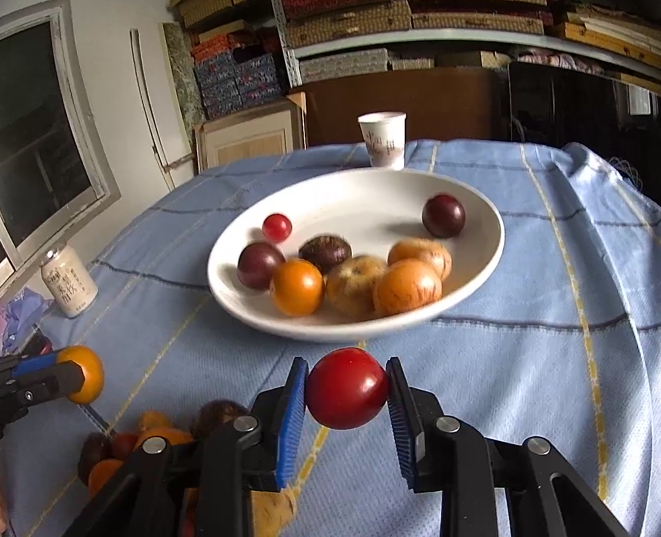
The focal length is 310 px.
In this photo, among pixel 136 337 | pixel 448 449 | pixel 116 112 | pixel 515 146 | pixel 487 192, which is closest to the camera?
pixel 448 449

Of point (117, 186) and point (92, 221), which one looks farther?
point (117, 186)

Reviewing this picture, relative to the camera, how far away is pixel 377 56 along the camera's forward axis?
106.8 cm

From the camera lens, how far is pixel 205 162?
148.0cm

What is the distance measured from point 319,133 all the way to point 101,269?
1.12m

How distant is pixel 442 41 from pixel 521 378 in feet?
4.47

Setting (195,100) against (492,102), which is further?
(195,100)

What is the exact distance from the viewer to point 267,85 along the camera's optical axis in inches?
51.95

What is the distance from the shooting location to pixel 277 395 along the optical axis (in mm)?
94

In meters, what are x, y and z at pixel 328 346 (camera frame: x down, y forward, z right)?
(0.052, 0.201, -0.002)

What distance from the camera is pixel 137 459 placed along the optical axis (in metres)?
0.06

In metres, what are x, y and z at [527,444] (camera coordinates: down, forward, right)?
(0.047, 0.060, 0.053)

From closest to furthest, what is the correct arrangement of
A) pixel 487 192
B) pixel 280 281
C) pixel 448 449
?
pixel 448 449 < pixel 280 281 < pixel 487 192

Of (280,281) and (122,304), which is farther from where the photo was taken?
(122,304)

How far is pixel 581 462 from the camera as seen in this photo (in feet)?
0.30

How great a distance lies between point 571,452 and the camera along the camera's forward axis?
0.10 m

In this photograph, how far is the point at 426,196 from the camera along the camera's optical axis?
316mm

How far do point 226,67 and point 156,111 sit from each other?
425mm

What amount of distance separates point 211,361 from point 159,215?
418mm

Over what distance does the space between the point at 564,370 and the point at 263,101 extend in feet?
5.28

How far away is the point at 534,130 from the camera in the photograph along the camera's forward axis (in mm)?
871

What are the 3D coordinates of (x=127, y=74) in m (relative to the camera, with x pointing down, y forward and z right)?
(-0.953, 1.020, -0.989)

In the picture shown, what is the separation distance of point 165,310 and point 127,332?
0.162ft
